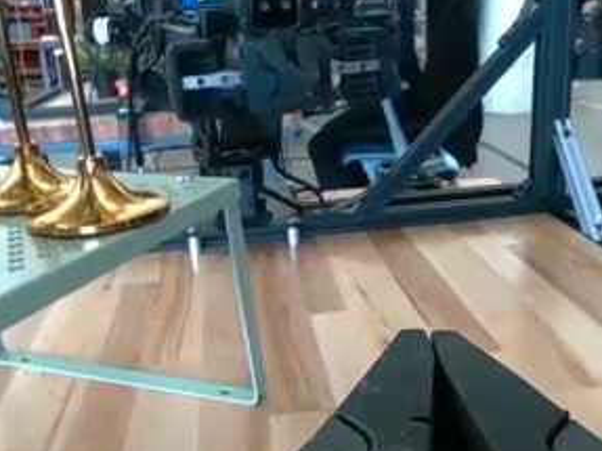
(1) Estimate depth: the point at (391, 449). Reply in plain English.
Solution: I'd estimate 6.7 cm.
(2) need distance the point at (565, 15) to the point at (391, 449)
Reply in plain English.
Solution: Roughly 74.9 cm in a straight line.
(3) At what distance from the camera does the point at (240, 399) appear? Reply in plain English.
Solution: About 43.6 cm from the camera.
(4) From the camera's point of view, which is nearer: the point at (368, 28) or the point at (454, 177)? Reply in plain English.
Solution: The point at (368, 28) is closer.
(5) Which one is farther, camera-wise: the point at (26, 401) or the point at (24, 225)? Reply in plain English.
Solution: The point at (26, 401) is deeper.
